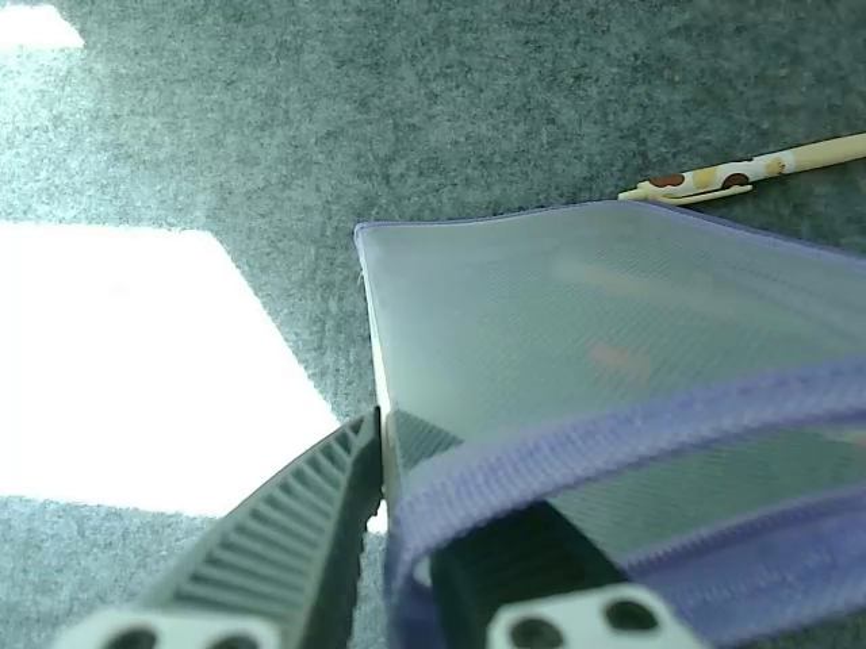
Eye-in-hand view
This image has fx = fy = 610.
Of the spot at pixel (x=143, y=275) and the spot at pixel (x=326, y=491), the spot at pixel (x=143, y=275) is lower.
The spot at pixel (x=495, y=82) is 0.0 inches above the tabletop.
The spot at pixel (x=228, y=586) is 7.6 inches above the tabletop.
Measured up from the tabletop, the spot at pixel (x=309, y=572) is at 7.5 inches.
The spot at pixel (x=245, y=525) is 7.1 inches above the tabletop.
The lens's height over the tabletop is 11.0 inches.
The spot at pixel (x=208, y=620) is 7.9 inches above the tabletop.
